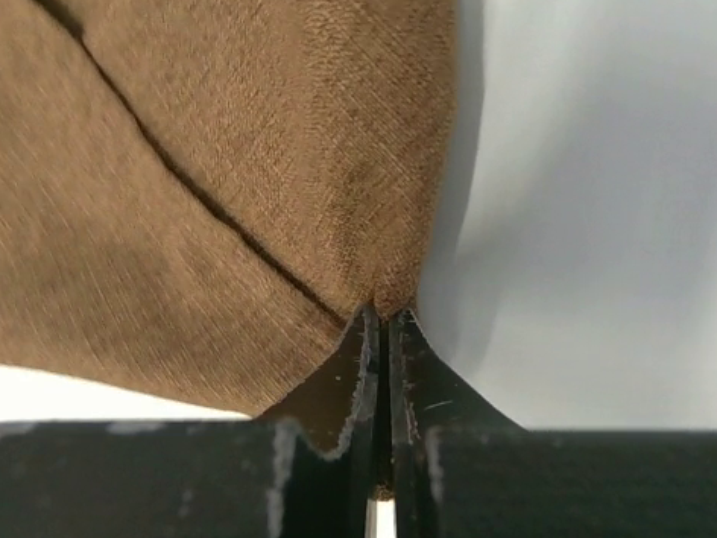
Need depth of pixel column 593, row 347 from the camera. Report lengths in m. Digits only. 0.134
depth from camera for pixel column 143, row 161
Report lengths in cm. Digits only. 18.3
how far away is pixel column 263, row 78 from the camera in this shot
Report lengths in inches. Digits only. 6.0
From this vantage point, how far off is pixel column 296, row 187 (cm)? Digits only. 15.5
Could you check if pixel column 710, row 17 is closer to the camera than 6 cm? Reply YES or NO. NO
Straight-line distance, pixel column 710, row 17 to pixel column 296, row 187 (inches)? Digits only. 3.9
